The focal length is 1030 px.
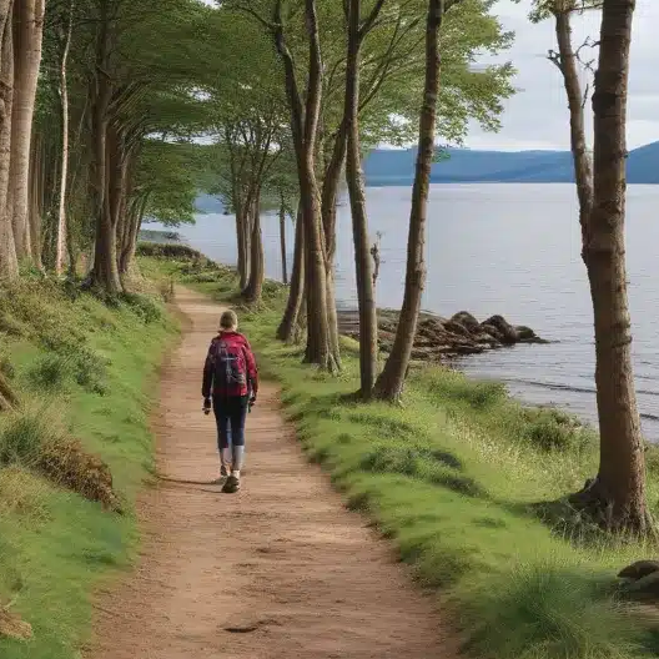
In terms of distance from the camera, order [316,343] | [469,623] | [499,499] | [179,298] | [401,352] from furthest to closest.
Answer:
[179,298] → [316,343] → [401,352] → [499,499] → [469,623]

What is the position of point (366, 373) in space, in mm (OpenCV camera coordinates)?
(631, 751, 17754)

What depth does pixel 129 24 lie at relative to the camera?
28402mm

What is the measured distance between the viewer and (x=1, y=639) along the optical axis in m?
6.00

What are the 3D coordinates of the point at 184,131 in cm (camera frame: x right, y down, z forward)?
(-595, -811, 4193)

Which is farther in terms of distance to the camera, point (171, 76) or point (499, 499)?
point (171, 76)

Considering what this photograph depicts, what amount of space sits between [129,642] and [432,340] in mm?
36264

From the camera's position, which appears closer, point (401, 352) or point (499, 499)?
point (499, 499)

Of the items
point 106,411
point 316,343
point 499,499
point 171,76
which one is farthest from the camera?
point 171,76

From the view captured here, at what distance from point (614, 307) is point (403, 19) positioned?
15.3m

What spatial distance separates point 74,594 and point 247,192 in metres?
34.2

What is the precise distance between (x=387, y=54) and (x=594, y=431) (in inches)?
395

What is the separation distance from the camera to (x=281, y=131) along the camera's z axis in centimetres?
3632

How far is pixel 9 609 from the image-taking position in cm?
643

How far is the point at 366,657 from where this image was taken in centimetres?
706

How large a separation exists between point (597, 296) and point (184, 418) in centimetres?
804

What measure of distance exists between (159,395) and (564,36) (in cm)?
924

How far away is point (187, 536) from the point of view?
9.87 metres

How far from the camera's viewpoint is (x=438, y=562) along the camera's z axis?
8.63m

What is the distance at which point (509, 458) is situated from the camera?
16032 millimetres

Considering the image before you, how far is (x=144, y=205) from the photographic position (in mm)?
55360

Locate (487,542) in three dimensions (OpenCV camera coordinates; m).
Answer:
(1.38, 1.85, 9.10)

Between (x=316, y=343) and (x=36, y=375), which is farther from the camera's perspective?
(x=316, y=343)
